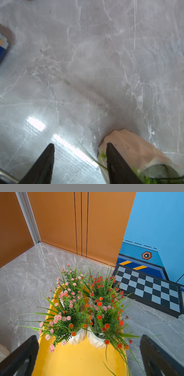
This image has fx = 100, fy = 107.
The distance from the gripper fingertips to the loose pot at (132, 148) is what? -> Measured from the fingertips, the loose pot at (132, 148) is 0.079 m away.
